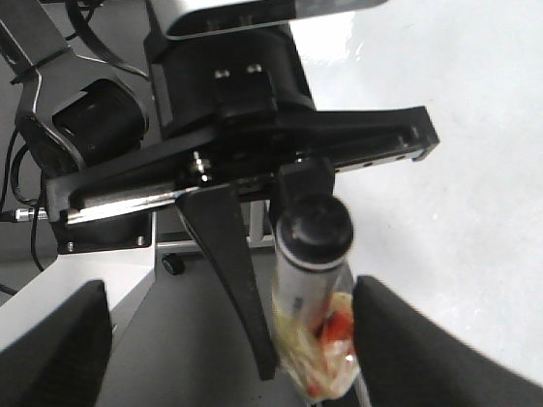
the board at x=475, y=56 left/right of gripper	right
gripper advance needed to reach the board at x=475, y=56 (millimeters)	270
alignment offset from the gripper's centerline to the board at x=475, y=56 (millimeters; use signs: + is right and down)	[184, -32]
